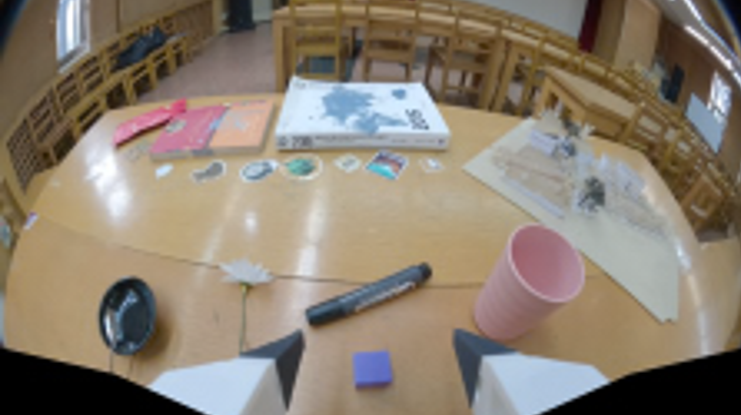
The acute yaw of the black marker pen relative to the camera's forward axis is 61°.
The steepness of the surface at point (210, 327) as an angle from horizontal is 0°.
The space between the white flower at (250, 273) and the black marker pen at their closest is 5 centimetres.
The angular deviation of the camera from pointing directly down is 44°.
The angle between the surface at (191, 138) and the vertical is 89°.
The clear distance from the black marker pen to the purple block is 4 centimetres.
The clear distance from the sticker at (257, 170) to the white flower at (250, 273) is 15 centimetres.
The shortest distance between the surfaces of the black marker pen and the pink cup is 5 centimetres.
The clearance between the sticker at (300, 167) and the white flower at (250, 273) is 16 centimetres.
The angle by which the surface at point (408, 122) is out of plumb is 88°.
